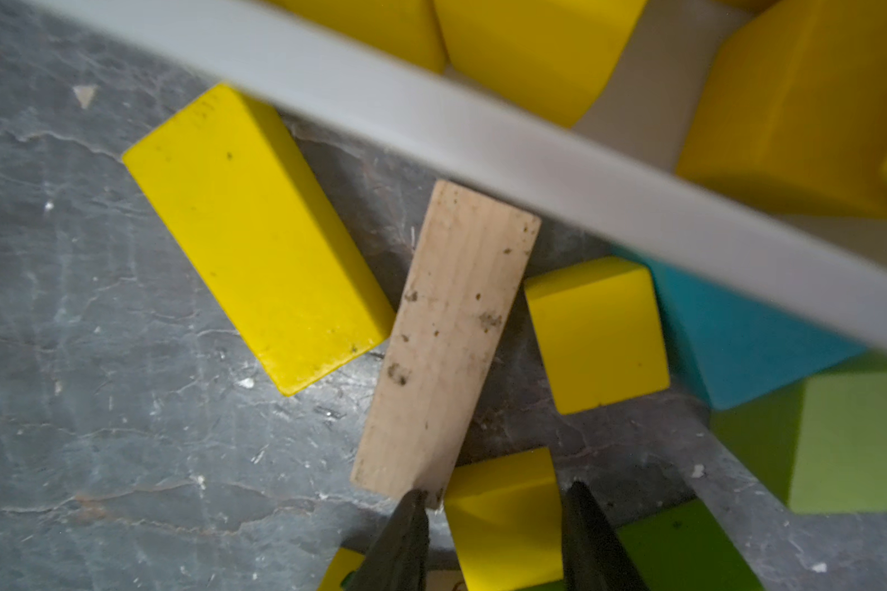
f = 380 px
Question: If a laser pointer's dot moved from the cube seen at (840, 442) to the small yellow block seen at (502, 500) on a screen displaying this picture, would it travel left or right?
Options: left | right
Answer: left

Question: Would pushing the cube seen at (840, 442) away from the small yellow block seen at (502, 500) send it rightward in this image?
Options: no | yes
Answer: yes

